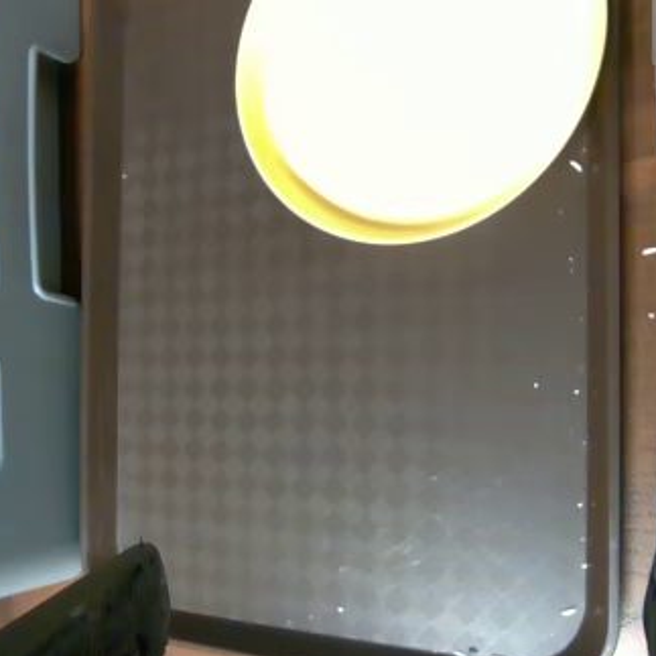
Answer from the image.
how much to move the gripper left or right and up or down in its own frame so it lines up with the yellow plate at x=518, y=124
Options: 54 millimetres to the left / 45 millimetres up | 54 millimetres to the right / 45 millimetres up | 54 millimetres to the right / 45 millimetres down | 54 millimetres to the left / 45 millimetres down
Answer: 54 millimetres to the right / 45 millimetres up
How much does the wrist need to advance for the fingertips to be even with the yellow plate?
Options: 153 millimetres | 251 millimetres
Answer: 251 millimetres
